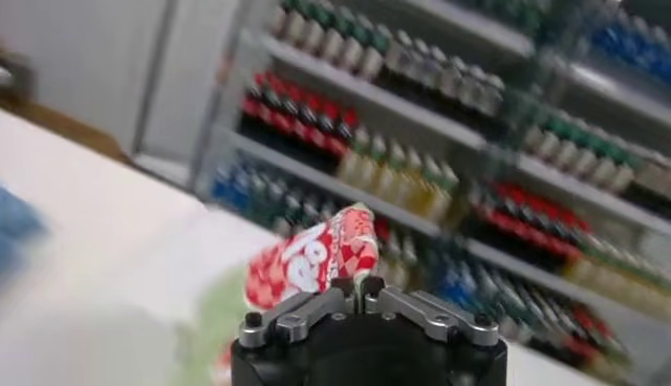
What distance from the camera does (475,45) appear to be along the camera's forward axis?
1336mm

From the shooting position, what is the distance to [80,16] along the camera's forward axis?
1802 millimetres

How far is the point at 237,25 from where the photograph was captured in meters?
1.103

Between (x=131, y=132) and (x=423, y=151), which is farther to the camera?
(x=131, y=132)

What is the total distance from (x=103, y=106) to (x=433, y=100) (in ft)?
6.044

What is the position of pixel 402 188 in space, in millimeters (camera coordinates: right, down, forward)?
(251, -39, 1311)

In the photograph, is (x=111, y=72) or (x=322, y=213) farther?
(x=111, y=72)

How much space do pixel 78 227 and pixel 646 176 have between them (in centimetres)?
167.8

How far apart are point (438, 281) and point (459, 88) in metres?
0.703

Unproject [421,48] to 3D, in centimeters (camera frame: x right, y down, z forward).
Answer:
(30.3, -52.5, 120.9)

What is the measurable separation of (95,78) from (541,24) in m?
2.178

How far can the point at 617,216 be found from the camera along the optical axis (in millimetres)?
1583

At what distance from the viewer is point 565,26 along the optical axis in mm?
1045

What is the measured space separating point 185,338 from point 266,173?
112.8 cm

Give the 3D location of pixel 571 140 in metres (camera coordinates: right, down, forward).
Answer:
(0.860, -0.213, 1.248)

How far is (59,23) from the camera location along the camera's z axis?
1.825 meters

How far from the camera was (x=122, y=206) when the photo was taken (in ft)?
1.632

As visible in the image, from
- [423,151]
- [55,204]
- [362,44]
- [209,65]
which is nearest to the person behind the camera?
[55,204]

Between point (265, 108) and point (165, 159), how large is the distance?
107.1 centimetres

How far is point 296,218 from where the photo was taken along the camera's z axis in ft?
4.541

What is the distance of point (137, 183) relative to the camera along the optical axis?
1.867ft

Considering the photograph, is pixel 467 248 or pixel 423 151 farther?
pixel 423 151

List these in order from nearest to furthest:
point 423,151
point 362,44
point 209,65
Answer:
point 362,44 → point 423,151 → point 209,65
